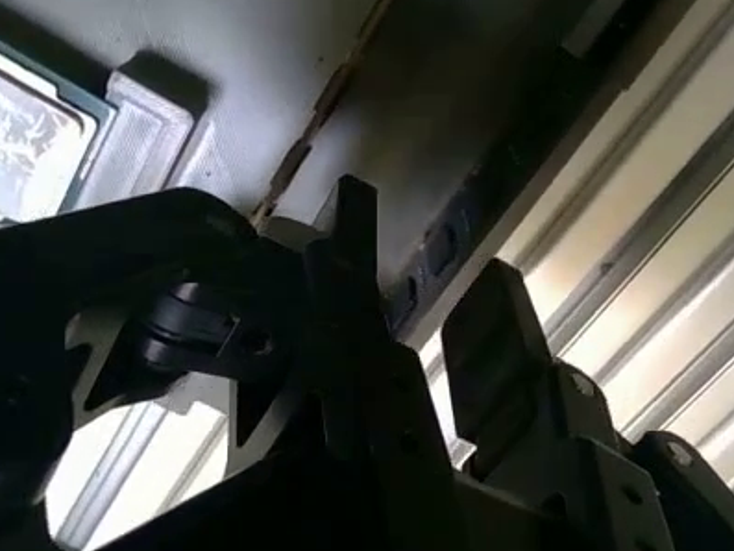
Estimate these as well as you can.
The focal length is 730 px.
Say whether the spot at pixel x=623, y=424 sits closer to the lens than the spot at pixel x=448, y=74 does. -> No.
Distance from camera to the spot at pixel x=281, y=318: does it exceed 20 cm? -> No.
Which is closer: the spot at pixel x=158, y=411, the spot at pixel x=246, y=296? -> The spot at pixel x=246, y=296.
For this image, determine the depth of the spot at pixel x=26, y=196. (Unit: cm) -> 15.1 cm.
What is the depth value of the spot at pixel x=657, y=293? (Unit: cm) -> 18.2 cm.
how far is the spot at pixel x=246, y=296 from the spot at pixel x=281, y=318 in real life
(Unit: cm) -> 0.6 cm.
